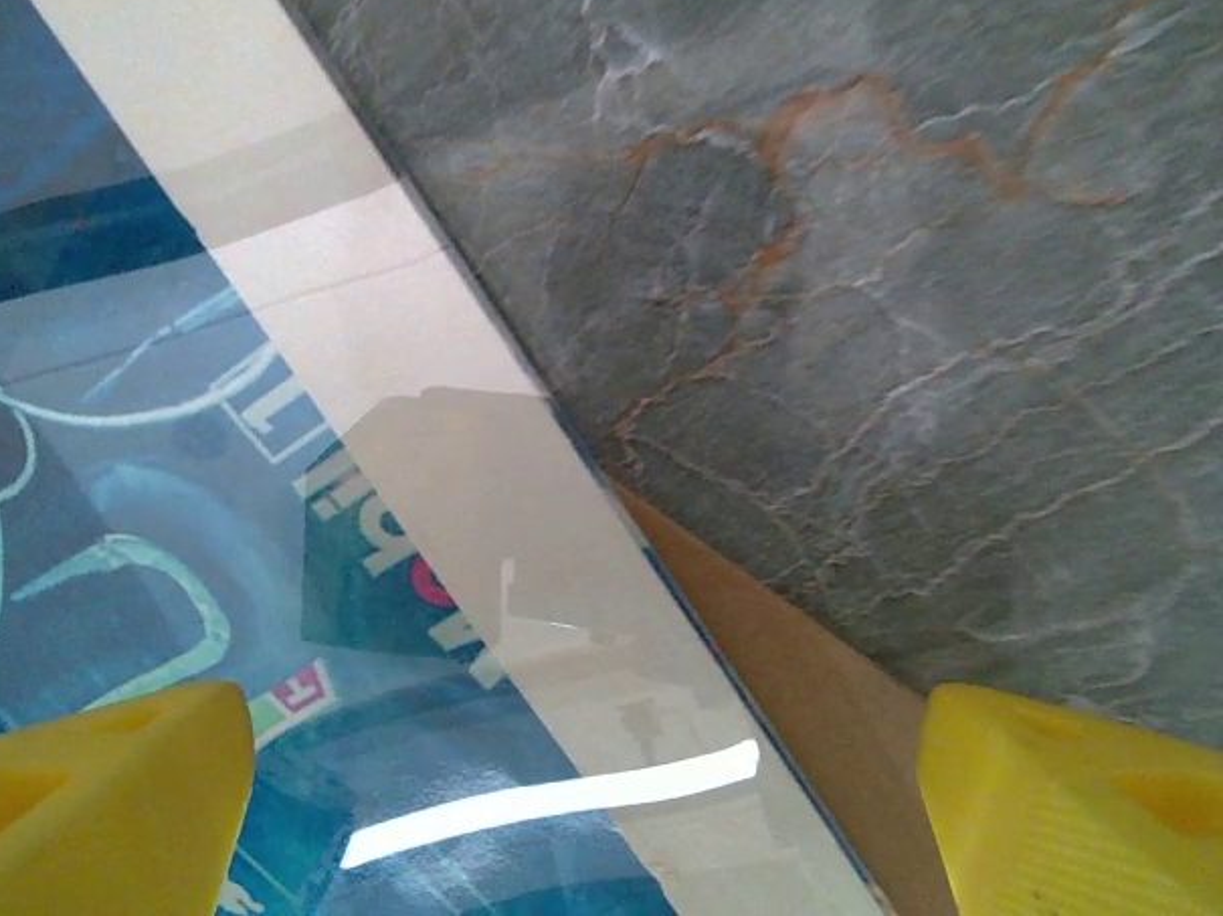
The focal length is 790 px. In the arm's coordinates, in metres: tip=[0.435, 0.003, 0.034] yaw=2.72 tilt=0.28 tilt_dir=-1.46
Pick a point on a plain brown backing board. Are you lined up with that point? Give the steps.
Plain brown backing board: pixel (848, 722)
Where the gripper would land: (600, 670)
Offset right in the image ≈ 0.032 m
Offset up in the image ≈ -0.006 m
Image right, in the arm's axes = (cos(yaw), sin(yaw)) = (cos(2.72), sin(2.72)) = (-0.912, 0.409)
Image up, in the arm's axes = (-sin(yaw), cos(yaw)) = (-0.409, -0.912)
Move = offset right * image right + offset up * image up = 0.032 * (-0.912, 0.409) + (-0.006) * (-0.409, -0.912) = (-0.027, 0.019) m
New position = tip + move = (0.435, 0.003) + (-0.027, 0.019) = (0.408, 0.022) m
Distance to move = sqrt((-0.027)^2 + 0.019^2) = 0.033 m
Lined up (within 0.02 m)? 0.033 >= 0.02, so no
